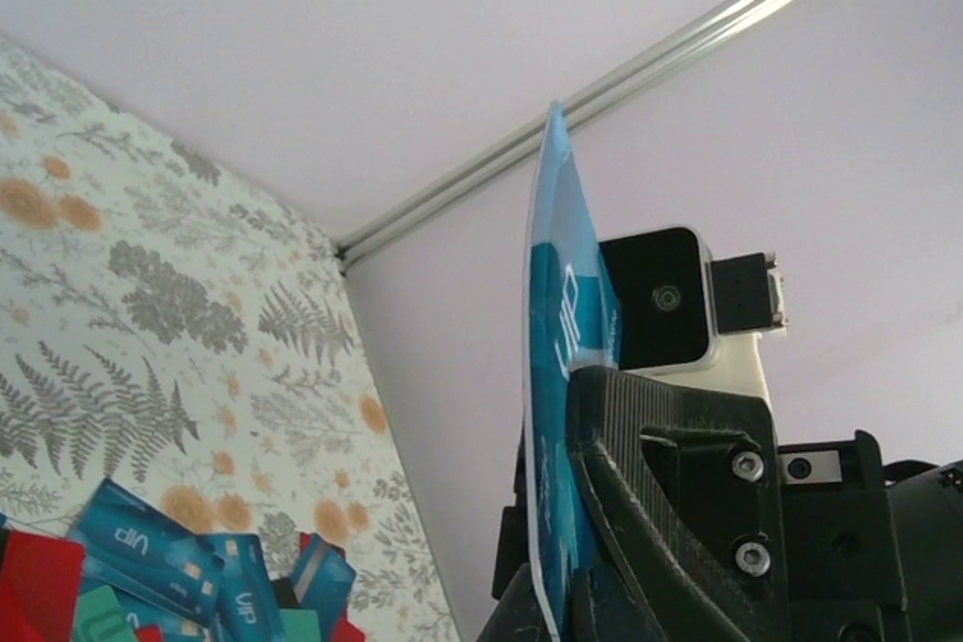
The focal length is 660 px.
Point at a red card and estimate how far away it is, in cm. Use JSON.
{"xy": [5, 624], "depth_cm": 31.4}
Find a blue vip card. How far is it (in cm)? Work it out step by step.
Position in the image: (148, 556)
Edges: (80, 516), (216, 599)
Apparent size = √((216 - 80)² + (599 - 516)²) = 159 px
True size ≈ 9.7 cm
Distance = focal length · true size / apparent size = 660 · 9.7 / 159 = 40.3 cm
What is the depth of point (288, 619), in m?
0.48
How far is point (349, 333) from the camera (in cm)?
76.7
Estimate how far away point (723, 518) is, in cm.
14.3
